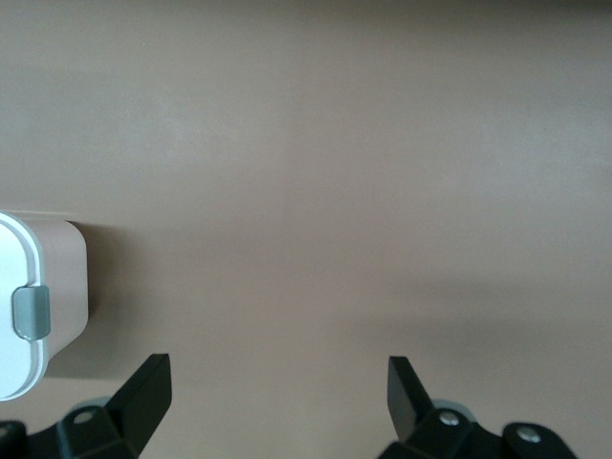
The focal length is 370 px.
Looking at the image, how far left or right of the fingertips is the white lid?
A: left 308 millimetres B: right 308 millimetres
A
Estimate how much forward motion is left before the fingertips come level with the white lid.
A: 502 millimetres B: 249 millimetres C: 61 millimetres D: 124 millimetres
B
